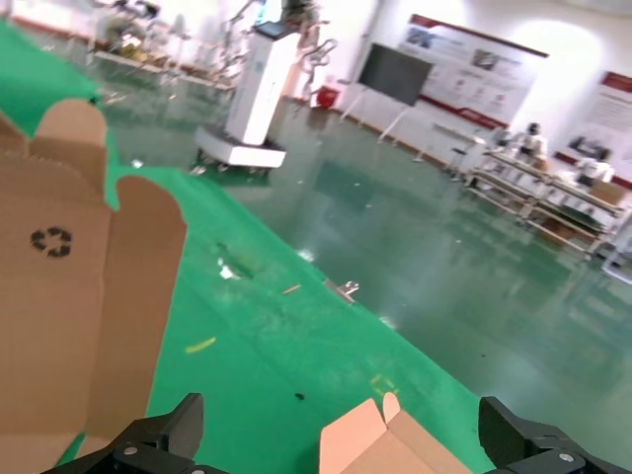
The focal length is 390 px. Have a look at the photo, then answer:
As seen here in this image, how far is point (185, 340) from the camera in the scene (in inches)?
19.94

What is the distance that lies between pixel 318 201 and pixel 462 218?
220.5cm

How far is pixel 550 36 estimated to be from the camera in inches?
224.52

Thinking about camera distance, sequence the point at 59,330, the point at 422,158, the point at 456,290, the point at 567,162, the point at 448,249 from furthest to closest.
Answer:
the point at 422,158
the point at 567,162
the point at 448,249
the point at 456,290
the point at 59,330

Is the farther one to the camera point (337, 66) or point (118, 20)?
point (337, 66)

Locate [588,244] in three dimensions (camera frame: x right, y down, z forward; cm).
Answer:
(375.1, 6.6, 532.0)

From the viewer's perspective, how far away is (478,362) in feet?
7.210

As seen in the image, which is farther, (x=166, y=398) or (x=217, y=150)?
(x=217, y=150)

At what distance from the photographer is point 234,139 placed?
130.67 inches

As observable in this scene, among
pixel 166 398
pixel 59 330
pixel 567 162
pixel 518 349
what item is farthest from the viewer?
pixel 567 162

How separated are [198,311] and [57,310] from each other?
0.293 meters

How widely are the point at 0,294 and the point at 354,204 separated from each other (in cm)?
367.7

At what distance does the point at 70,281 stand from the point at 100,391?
0.368ft

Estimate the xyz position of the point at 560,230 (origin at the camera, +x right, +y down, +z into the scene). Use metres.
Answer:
(3.460, -0.129, 5.477)

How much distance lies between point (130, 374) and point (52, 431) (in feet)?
0.322

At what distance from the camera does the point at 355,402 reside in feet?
1.736

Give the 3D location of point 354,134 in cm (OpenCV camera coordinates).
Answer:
(59.2, -172.9, 638.2)

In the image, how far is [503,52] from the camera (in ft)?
19.390

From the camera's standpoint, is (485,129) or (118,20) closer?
(118,20)

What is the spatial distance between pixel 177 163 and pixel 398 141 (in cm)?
466.1

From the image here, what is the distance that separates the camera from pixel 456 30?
6.241 m

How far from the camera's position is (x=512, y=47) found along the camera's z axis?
5842 millimetres

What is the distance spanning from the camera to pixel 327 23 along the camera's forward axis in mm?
2811
